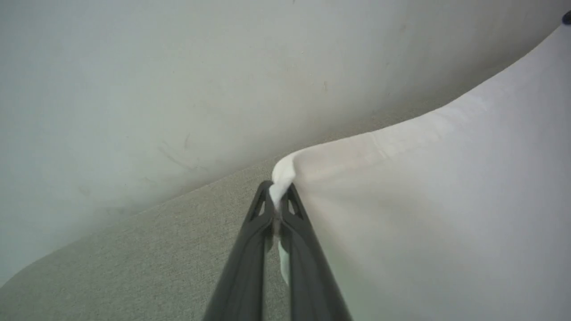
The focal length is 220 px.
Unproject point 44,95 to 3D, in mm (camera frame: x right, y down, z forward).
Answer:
(-267, -68, 233)

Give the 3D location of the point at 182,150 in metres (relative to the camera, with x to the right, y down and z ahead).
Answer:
(-0.160, -0.007, 0.347)

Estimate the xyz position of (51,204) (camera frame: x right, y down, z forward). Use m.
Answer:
(-0.397, 0.085, 0.358)

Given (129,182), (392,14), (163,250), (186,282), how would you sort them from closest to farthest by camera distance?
(186,282) < (163,250) < (392,14) < (129,182)

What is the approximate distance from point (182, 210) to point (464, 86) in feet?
1.67

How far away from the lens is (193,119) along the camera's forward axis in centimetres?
31.0

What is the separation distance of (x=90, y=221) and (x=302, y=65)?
481mm

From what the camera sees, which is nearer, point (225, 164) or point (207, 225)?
point (207, 225)

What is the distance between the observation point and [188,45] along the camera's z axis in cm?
23.7

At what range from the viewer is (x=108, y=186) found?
0.36 meters

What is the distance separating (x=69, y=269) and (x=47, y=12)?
0.27 m

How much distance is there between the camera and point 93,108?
260 millimetres

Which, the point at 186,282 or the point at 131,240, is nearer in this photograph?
the point at 186,282

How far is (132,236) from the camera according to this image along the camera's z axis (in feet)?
0.83

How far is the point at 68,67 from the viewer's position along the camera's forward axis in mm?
220

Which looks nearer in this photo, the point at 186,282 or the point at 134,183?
the point at 186,282

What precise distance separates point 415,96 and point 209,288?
42.6 centimetres

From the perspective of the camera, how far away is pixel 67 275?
0.23 meters

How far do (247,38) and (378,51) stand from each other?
0.18 m

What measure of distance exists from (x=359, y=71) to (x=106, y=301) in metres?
0.40

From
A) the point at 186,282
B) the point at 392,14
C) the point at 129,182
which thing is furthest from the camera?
the point at 129,182

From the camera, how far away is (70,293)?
217 mm

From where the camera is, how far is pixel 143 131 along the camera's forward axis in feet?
0.99
